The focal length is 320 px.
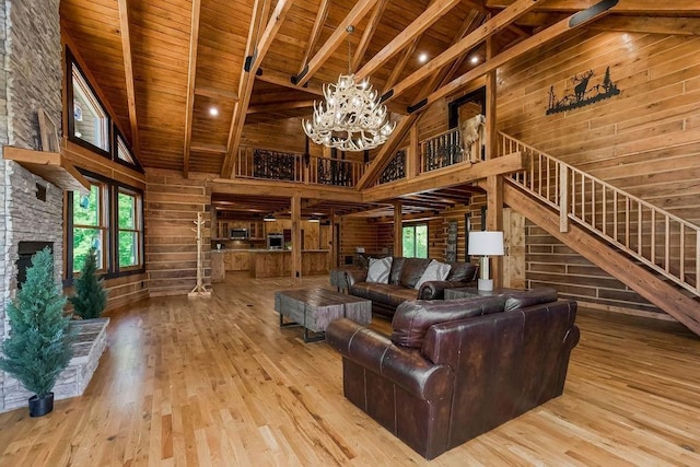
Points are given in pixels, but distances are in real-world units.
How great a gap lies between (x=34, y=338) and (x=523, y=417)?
11.2 ft

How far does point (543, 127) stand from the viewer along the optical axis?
6.29 metres

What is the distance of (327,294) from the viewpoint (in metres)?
4.30

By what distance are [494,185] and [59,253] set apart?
6029mm

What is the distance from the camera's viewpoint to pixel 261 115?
8.87 metres

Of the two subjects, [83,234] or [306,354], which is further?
[83,234]

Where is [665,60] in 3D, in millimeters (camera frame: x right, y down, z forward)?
(4639, -2541, 4691)

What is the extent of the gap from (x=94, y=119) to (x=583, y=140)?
27.7 ft

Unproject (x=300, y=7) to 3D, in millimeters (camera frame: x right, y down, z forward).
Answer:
(-836, -3802, 5359)

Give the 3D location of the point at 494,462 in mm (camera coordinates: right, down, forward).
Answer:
(806, 1271, 1774)

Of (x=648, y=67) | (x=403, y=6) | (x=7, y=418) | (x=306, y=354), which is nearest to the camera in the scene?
(x=7, y=418)

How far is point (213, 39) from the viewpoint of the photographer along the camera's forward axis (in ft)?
16.7

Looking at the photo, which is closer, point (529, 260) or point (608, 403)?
point (608, 403)

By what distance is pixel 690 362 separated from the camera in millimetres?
3176

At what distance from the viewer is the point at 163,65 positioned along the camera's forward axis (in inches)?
199

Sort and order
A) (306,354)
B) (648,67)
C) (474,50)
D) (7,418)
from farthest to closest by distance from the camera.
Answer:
(474,50)
(648,67)
(306,354)
(7,418)

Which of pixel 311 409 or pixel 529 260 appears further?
pixel 529 260

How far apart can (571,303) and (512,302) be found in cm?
66

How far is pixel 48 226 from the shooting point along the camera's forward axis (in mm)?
3119

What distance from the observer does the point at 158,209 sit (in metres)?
6.96

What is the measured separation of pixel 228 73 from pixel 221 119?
1061 mm

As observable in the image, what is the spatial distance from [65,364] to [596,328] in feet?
19.2

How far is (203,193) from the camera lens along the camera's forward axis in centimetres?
735
